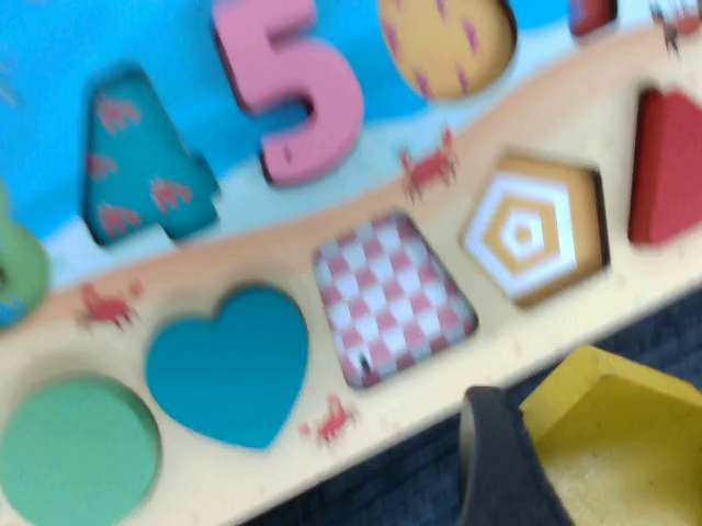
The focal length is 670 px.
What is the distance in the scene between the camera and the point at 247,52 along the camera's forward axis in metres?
0.159

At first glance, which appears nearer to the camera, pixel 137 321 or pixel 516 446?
pixel 516 446

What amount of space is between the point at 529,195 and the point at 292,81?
6.8 cm

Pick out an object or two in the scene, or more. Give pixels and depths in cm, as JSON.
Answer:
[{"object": "empty hexagon cut-out", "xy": [533, 228], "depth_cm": 17.7}]

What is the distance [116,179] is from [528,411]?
111 millimetres

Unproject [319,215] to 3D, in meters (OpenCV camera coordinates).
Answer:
(-0.009, -0.014, 0.169)

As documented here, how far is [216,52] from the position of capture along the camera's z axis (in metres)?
0.165

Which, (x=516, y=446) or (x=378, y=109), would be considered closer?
(x=516, y=446)

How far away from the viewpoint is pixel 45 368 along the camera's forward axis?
163 millimetres

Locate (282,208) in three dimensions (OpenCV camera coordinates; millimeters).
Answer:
(-18, -15, 168)

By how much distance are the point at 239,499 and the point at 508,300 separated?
0.086 m

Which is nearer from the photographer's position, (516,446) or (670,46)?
(516,446)

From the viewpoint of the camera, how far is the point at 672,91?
180 mm

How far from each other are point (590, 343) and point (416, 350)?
0.157 ft

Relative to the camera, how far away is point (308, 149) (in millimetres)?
162

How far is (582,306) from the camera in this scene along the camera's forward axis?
0.179m

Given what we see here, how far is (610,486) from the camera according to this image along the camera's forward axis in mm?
116

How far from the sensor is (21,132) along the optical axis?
0.526 feet
